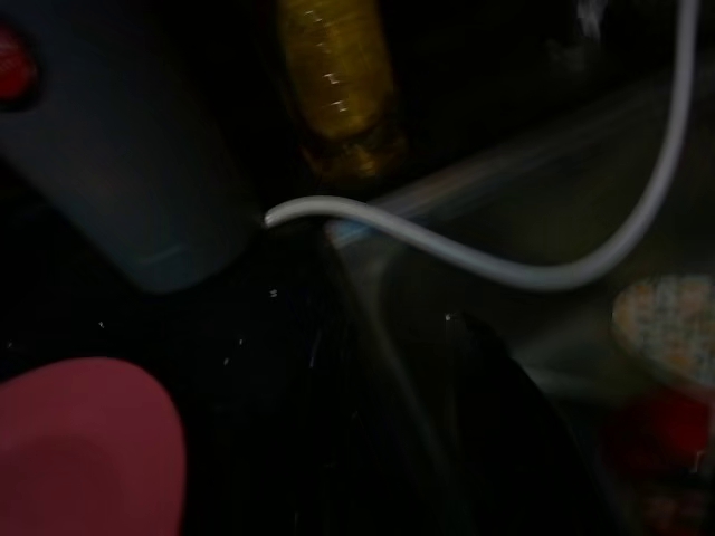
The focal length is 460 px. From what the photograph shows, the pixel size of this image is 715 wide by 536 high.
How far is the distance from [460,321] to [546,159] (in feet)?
0.95

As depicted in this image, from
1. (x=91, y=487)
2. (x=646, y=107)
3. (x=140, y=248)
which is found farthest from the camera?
(x=646, y=107)

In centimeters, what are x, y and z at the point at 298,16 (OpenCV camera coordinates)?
(-4.3, -17.1, 30.9)

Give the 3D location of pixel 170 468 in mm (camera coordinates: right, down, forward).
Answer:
(-84, 89, 201)

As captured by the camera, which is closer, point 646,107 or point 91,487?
point 91,487

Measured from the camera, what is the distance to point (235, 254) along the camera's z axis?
0.32 m

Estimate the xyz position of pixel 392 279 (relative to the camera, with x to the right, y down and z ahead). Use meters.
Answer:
(0.022, 0.008, 0.322)

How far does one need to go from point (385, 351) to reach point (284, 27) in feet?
0.75

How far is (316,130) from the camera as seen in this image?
0.36m

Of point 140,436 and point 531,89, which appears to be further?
point 531,89

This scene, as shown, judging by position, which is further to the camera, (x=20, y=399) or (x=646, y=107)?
(x=646, y=107)

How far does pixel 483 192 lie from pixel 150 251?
240 mm

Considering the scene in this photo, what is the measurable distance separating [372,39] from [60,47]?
194 millimetres

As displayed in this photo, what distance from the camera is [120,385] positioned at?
235mm

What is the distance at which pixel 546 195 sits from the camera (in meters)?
0.36

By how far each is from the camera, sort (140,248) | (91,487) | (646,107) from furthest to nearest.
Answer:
(646,107)
(140,248)
(91,487)

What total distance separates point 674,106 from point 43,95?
41.5cm

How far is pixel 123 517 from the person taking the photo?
0.649ft

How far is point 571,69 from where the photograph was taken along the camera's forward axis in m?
0.38

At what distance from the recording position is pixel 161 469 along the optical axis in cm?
20.3

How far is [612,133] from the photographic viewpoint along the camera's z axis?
35.3cm

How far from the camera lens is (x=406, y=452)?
19.7cm

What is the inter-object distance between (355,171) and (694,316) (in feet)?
1.11
